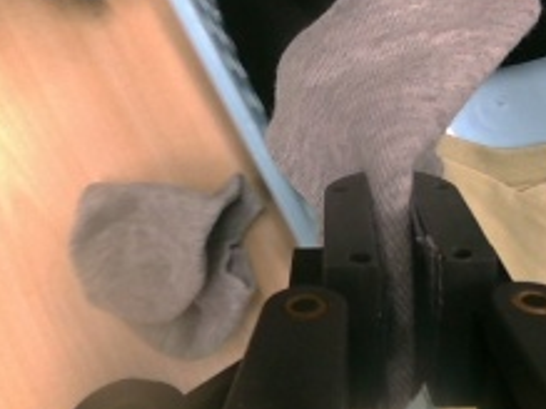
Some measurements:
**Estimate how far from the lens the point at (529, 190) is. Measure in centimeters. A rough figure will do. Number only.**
24

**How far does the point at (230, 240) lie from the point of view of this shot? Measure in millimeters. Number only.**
253

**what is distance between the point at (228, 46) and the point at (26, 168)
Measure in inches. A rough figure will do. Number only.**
5

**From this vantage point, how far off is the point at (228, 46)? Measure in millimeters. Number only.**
207

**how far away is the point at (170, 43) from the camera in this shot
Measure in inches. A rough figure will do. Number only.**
11

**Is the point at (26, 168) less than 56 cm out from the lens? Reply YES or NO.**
YES.

